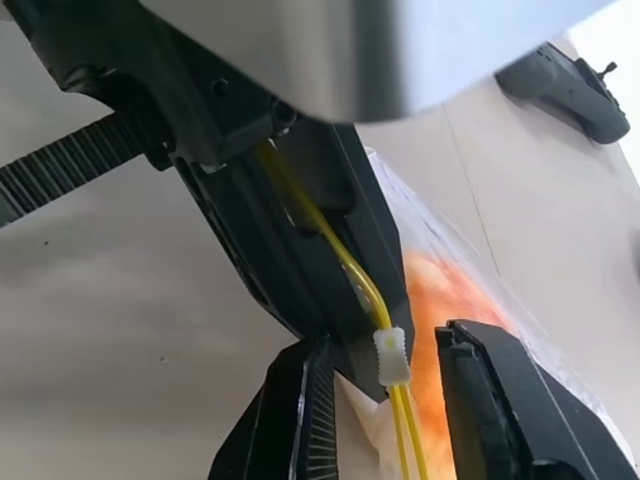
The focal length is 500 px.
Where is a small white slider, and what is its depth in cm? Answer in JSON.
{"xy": [390, 355], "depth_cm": 10.4}
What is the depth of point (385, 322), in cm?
10.7
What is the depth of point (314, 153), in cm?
9.2
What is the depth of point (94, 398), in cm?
10.9
